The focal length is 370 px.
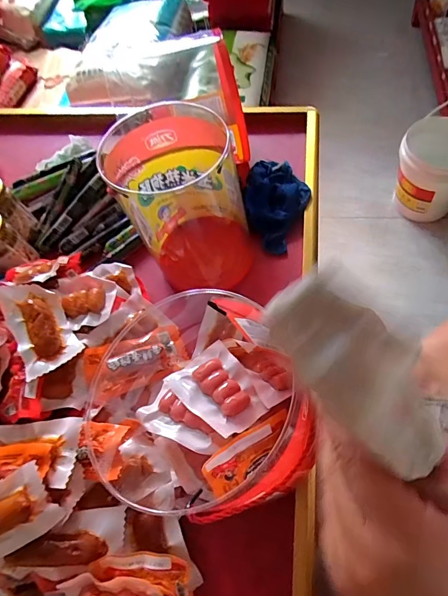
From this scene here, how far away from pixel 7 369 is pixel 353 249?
1.198 meters

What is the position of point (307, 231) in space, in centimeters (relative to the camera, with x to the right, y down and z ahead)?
(12.2, -9.0, 50.5)

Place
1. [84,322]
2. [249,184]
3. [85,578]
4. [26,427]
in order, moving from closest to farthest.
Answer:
1. [85,578]
2. [26,427]
3. [84,322]
4. [249,184]

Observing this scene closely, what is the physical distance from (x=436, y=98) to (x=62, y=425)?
2.307m

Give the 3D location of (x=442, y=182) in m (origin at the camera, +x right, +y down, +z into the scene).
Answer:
(0.748, -0.387, 1.172)

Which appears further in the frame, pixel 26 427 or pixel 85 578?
pixel 26 427

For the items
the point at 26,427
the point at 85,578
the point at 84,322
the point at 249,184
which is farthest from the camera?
the point at 249,184

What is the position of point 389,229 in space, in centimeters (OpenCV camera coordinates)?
(67.3, -26.6, 140.2)

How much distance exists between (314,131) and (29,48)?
89.59 inches

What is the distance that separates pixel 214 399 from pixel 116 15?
2.082 m

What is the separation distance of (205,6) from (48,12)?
88.9cm

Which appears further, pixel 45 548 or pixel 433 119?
pixel 433 119

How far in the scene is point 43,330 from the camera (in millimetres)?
422

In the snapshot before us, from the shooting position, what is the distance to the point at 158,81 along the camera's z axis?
155.2cm

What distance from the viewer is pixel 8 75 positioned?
2025mm

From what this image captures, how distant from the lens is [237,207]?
1.732 ft

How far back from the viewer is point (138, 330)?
0.464 meters

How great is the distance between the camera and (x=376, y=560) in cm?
13.7

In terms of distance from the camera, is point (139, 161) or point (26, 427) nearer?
point (26, 427)

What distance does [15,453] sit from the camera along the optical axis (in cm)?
36.3

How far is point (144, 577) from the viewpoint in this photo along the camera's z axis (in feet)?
1.060

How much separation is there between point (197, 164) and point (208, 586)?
0.484 m

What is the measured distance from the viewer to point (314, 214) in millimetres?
518
